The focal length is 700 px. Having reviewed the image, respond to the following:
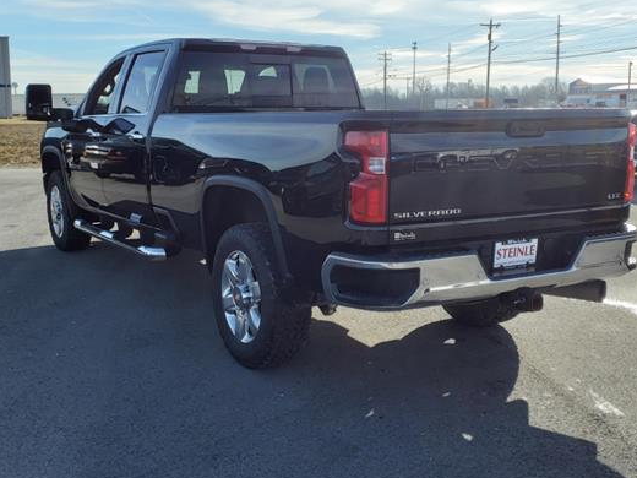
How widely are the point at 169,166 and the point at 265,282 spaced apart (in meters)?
1.55

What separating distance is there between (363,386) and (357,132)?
157 cm

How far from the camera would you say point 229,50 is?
5.73 meters

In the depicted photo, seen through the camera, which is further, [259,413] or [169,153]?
[169,153]

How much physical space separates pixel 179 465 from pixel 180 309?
250 cm

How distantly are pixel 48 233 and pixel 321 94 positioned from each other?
473cm

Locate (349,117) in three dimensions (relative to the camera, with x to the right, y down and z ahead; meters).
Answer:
(0.15, -0.59, 3.37)

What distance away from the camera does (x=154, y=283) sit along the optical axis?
6.50 meters

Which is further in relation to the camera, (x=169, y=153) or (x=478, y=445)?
(x=169, y=153)

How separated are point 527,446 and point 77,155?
5.25 m

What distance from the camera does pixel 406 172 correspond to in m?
3.37

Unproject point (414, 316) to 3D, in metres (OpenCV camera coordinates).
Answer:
(0.74, 0.60, 5.36)

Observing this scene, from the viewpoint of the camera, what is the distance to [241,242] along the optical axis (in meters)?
4.23

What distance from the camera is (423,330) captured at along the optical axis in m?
5.06

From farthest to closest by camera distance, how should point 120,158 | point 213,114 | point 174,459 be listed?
point 120,158
point 213,114
point 174,459

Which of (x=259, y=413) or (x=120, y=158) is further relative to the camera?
(x=120, y=158)

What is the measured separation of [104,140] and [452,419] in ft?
13.3

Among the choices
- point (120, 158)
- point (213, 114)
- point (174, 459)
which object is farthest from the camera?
point (120, 158)

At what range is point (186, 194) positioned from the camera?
494 cm

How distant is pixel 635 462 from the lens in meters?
3.18

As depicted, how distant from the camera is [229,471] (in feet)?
10.5

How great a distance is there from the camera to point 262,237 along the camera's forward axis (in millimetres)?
4183

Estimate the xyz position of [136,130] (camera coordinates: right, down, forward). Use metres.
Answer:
(-1.45, -0.87, 5.59)
